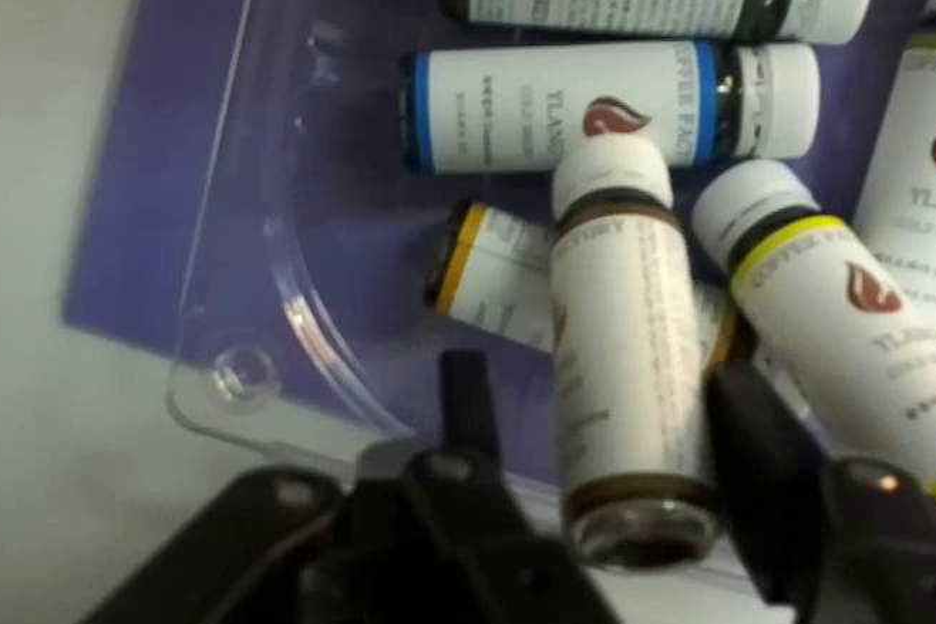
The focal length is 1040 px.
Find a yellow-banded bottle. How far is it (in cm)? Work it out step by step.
Position in the image: (874, 353)
Endpoints: (801, 394), (913, 302)
Apparent size = √((913 − 801)² + (394 − 302)²) = 145 px
Physical size ≈ 2.4 cm
Distance = focal length × physical size / apparent size = 1040 × 2.4 / 145 = 17.2 cm
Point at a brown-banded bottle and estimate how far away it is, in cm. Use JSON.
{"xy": [632, 361], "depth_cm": 16.0}
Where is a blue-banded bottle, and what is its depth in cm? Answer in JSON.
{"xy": [497, 108], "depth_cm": 19.7}
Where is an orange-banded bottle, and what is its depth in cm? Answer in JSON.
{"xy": [501, 277], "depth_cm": 20.6}
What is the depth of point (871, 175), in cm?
20.3
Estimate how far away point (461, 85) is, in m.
0.197
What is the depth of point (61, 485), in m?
0.248
